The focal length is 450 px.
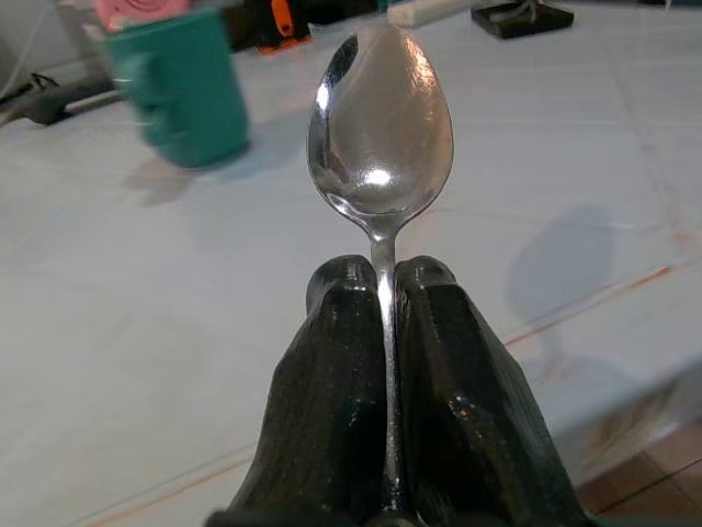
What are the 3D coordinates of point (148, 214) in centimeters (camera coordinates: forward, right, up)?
(29.0, -13.1, 2.7)

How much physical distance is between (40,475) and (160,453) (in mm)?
40

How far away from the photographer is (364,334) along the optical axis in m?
0.069

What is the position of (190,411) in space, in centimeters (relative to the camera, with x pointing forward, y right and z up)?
(15.3, -5.5, -5.3)

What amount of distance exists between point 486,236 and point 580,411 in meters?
0.089

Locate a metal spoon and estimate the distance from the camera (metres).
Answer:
(381, 132), 0.119 metres

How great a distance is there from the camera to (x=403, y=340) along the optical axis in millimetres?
77

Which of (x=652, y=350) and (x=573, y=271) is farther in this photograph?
(x=573, y=271)

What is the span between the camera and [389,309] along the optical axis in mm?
95

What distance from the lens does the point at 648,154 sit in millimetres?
225

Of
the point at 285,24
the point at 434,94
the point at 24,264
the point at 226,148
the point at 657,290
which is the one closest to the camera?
the point at 434,94

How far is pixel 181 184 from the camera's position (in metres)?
0.318

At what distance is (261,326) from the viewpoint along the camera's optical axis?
17.9cm

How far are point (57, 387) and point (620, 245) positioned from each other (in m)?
0.229

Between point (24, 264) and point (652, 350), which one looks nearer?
point (652, 350)

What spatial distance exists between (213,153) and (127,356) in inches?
6.84

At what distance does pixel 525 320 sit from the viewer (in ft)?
0.509

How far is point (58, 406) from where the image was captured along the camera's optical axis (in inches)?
6.54
